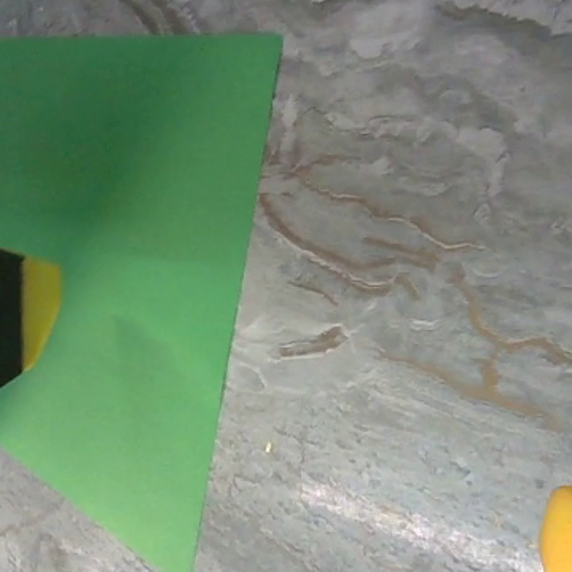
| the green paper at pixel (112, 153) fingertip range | 18 cm |
